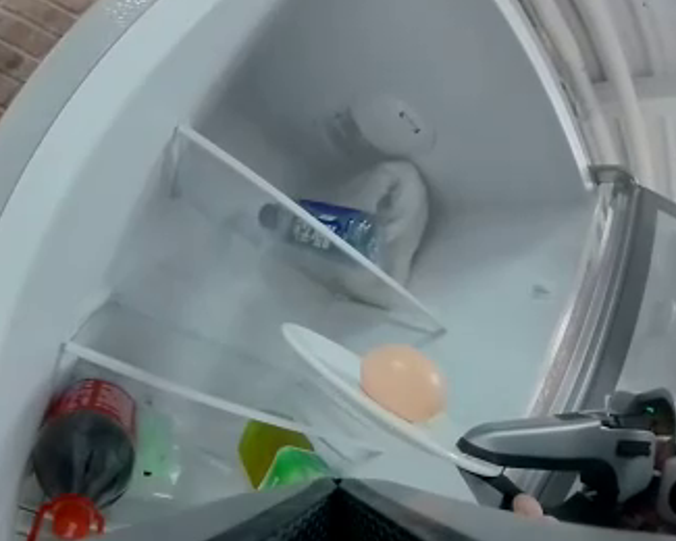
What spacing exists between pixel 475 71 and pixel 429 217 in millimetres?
294

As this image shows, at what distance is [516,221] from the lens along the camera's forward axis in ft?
1.43

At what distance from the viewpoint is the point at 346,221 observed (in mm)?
400

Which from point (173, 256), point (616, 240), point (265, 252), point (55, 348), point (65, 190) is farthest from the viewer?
point (265, 252)

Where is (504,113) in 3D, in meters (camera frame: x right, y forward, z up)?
(0.185, 0.323, 0.183)

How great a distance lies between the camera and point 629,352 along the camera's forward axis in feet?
0.82

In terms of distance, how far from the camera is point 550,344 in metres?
0.32

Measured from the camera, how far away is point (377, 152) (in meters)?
0.48

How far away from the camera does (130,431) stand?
0.855 ft

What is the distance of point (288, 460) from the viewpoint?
38.5 cm

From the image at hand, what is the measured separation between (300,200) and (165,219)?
22.3 centimetres

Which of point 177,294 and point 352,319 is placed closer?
point 177,294

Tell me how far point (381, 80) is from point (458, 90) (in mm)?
95

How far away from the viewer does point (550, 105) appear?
0.28 m

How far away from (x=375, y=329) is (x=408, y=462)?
0.24 metres

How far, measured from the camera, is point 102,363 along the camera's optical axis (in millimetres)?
221

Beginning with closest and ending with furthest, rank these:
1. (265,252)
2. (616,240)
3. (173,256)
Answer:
(616,240) < (173,256) < (265,252)

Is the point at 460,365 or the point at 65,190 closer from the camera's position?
the point at 65,190

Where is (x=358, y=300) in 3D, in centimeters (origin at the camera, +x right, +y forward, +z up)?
(4.1, 61.6, -5.9)

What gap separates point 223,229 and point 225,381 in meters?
0.28

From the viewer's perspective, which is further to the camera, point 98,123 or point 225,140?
point 225,140

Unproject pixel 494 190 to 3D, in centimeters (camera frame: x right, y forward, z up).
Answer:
(22.9, 44.1, 12.4)

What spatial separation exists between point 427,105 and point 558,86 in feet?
0.50
